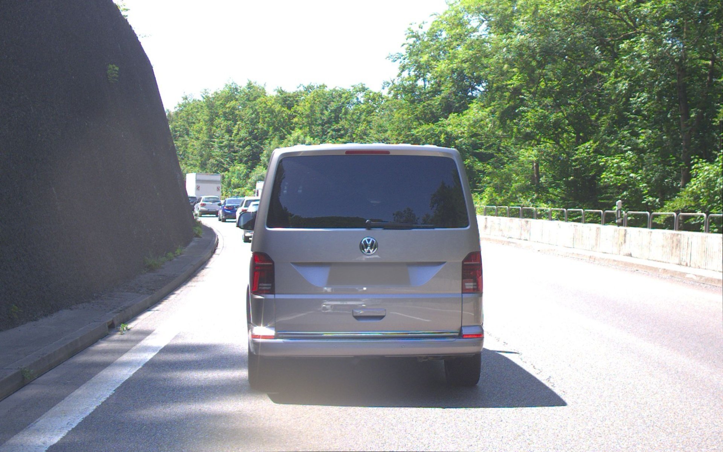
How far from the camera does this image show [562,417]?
30.5ft

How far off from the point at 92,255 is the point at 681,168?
2859 cm

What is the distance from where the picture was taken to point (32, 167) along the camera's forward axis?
1606 cm

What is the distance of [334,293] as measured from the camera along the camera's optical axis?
30.7 feet

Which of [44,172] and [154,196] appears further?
[154,196]

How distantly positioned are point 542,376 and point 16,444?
4881mm

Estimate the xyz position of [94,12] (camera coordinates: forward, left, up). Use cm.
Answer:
(2583, 530, 415)

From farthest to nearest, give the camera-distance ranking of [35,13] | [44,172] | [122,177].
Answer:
[122,177]
[35,13]
[44,172]

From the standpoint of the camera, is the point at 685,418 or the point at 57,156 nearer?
the point at 685,418

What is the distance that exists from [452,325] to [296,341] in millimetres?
1141

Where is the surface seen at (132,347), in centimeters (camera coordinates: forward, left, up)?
(1344, 236, -130)

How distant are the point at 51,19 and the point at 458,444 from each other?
1396 centimetres

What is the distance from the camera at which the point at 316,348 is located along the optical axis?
30.6ft

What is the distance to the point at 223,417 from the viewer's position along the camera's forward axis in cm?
926

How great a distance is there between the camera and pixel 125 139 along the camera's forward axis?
2525 centimetres

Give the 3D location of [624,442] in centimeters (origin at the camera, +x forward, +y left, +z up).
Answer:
(828, -171, -141)

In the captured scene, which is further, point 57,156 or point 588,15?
point 588,15

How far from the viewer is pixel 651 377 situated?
1147cm

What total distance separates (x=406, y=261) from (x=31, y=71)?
979cm

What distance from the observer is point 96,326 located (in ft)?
47.7

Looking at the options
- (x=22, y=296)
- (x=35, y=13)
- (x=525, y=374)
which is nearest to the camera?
(x=525, y=374)

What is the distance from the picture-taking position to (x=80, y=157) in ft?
64.1

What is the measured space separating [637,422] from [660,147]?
3913 cm
